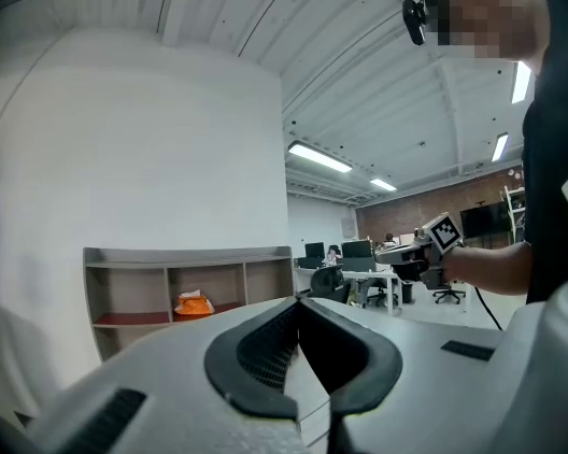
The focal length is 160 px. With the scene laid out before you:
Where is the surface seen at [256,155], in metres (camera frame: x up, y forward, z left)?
(0.446, 0.956, 0.176)

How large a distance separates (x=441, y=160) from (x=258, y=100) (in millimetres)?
4131

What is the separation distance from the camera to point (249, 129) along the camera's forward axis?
946 mm

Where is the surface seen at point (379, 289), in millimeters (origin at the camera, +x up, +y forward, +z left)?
(-1316, 2901, -1917)

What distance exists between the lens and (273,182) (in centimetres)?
100.3

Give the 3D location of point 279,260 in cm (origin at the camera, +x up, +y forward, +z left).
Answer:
(-19.5, 92.2, 2.9)

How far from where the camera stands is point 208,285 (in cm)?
71.3

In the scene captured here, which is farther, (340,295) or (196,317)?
(340,295)

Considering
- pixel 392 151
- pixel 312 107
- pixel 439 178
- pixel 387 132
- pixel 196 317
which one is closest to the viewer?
pixel 196 317

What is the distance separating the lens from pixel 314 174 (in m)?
3.366

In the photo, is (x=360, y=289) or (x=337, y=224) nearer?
(x=360, y=289)

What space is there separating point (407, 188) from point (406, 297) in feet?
10.016

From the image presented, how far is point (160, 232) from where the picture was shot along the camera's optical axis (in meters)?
0.627

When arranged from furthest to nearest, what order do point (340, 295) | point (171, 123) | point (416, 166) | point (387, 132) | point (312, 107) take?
point (416, 166) > point (387, 132) > point (312, 107) > point (340, 295) > point (171, 123)

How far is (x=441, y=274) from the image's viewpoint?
0.828 feet

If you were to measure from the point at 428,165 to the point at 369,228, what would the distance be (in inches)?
95.48

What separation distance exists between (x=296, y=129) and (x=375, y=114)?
1121mm

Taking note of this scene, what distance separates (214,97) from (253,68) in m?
0.600

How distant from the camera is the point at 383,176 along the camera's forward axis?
11.775ft

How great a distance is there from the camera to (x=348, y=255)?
2.797 m

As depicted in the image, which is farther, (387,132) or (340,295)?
(387,132)

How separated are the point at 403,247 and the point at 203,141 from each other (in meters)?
0.989

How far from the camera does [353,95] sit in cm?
142.6
